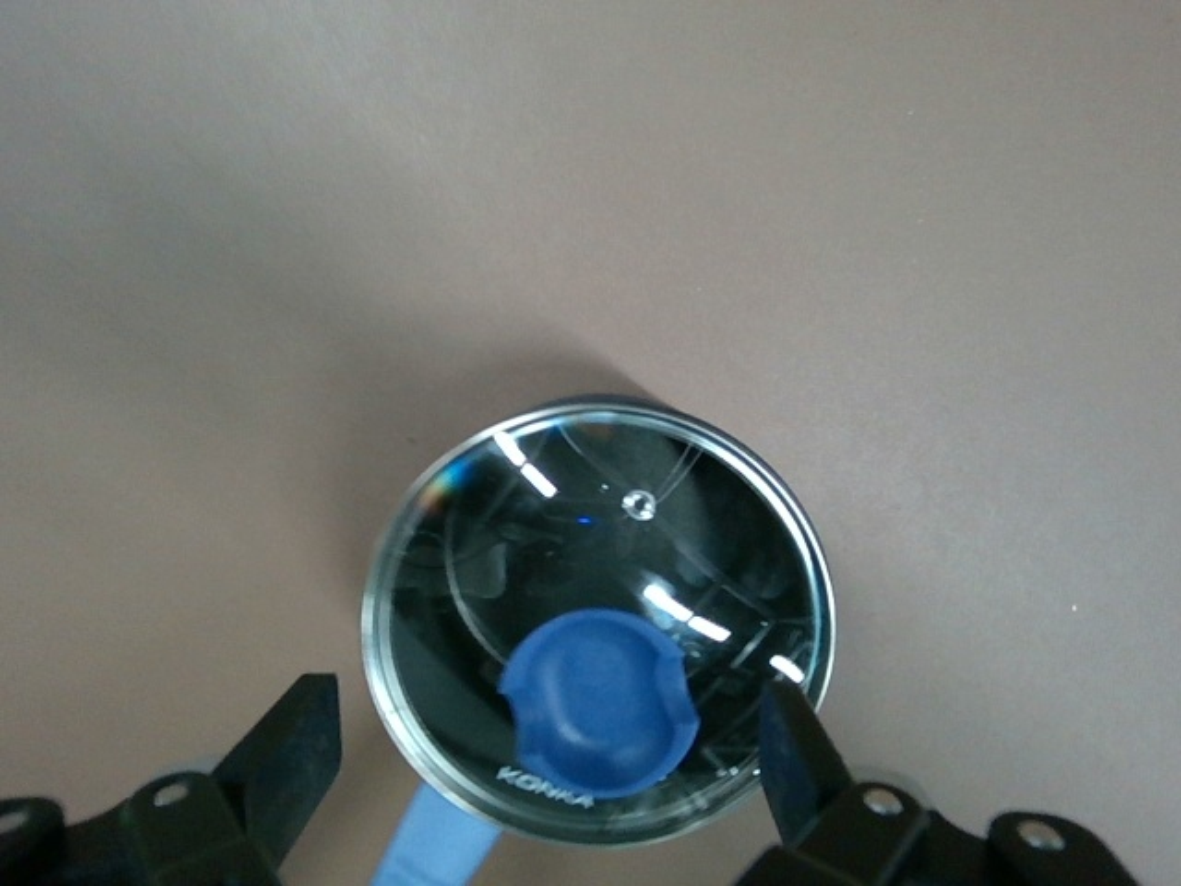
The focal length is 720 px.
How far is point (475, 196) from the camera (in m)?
0.314
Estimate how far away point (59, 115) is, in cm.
30.8
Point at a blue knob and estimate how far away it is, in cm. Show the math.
Location: (595, 702)
Edges: (574, 612), (623, 798)
Span in the image = √((623 − 574)² + (798 − 612)²) = 192 px
Actual span ≈ 5.7 cm
Distance from the camera = focal length × actual span ÷ span in the image = 720 × 5.7 ÷ 192 = 21.4 cm
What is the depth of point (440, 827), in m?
0.275
